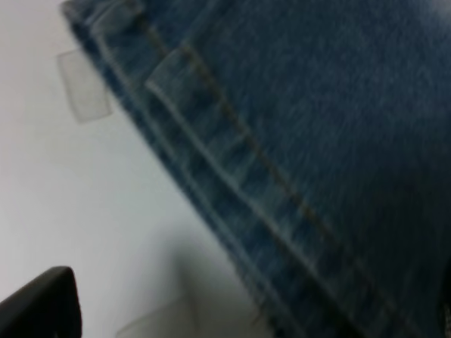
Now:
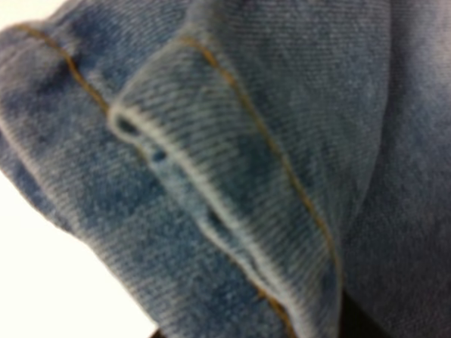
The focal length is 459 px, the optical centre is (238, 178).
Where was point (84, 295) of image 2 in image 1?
out of view
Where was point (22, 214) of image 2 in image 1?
out of view
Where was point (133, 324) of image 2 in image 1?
out of view
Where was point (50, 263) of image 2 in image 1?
out of view
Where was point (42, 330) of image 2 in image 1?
out of view
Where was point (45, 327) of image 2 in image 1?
out of view
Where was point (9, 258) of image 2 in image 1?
out of view
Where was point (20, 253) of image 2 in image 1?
out of view
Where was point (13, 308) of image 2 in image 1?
out of view
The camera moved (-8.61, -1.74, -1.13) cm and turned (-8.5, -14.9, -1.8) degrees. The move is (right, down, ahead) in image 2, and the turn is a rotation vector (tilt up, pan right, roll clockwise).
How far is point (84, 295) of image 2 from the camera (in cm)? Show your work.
Same point in image 1: out of view, so can't triangulate
Depth by eye: about 21.8 cm
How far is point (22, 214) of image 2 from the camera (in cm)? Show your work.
Same point in image 1: out of view, so can't triangulate
Depth by eye: about 21.6 cm
